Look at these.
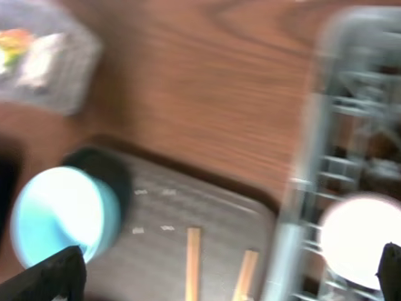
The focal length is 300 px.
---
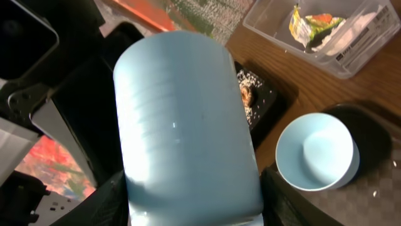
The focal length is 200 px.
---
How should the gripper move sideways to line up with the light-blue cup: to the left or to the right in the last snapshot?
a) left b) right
b
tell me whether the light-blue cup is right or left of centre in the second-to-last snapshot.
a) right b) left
b
